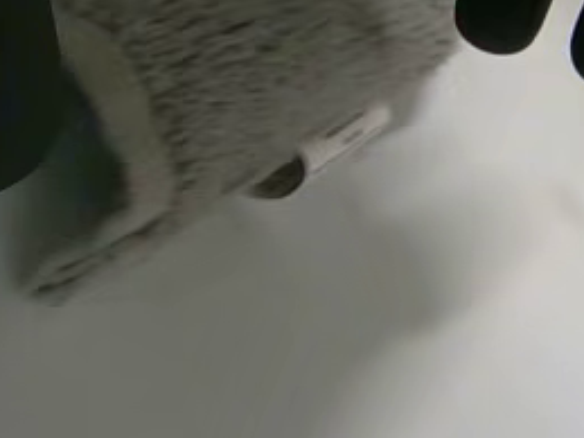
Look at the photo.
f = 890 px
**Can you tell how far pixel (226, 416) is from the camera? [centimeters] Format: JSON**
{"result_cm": 13.3}

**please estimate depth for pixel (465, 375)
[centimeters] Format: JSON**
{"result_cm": 17.0}

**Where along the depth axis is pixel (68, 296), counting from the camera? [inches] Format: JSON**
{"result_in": 5.2}

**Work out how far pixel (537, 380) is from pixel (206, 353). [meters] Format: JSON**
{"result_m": 0.077}

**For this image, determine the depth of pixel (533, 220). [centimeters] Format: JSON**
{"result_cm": 23.3}

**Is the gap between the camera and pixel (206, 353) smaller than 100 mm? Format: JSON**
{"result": false}

